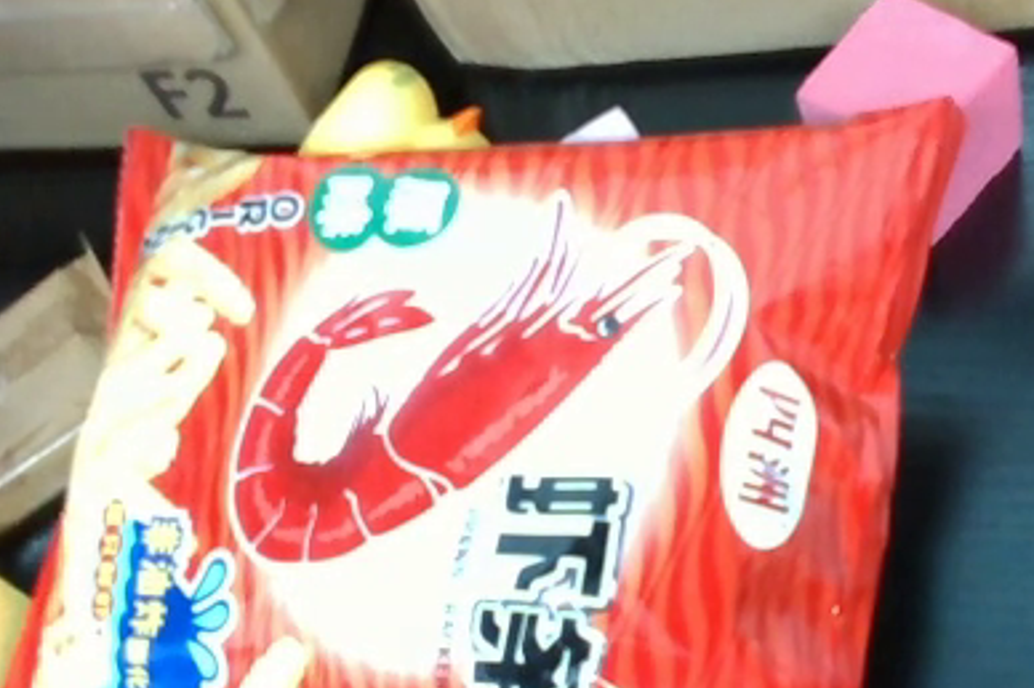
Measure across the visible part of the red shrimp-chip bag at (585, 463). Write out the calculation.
Real size: about 17.4 cm
Endpoints: (98, 387), (886, 511)
Apparent size = sqrt((886 - 98)^2 + (511 - 387)^2) = 798 px
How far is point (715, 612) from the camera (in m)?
0.294
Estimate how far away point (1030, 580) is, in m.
0.349
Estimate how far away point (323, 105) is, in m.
0.444
